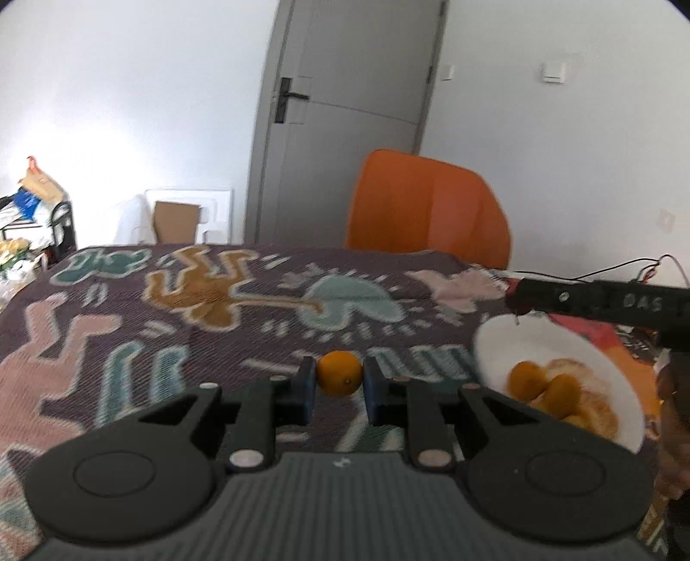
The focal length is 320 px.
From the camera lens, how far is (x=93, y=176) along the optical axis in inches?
47.53

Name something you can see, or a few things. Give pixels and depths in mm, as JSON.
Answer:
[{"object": "small round orange", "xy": [340, 379], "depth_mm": 128}, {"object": "white bowl", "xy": [509, 341], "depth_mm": 293}]

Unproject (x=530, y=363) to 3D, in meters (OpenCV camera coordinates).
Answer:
(0.170, 0.067, 0.246)

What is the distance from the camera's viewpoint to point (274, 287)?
0.34 m

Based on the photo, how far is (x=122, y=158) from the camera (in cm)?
122.6

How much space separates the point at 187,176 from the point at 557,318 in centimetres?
158.2

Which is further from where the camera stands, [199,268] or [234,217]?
[234,217]

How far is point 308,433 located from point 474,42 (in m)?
1.69

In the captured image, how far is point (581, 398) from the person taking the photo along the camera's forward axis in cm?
23.4

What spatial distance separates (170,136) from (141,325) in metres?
1.43

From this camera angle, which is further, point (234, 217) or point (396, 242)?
point (234, 217)

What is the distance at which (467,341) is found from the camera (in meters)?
0.32

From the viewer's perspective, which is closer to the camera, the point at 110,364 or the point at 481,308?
the point at 110,364

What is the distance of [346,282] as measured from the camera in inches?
15.09

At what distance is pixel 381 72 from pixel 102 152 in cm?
148.2

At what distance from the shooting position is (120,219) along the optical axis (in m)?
1.20

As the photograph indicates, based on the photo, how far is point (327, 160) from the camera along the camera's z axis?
5.087 feet

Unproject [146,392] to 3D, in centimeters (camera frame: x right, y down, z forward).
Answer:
(-13.7, 7.4, 18.8)
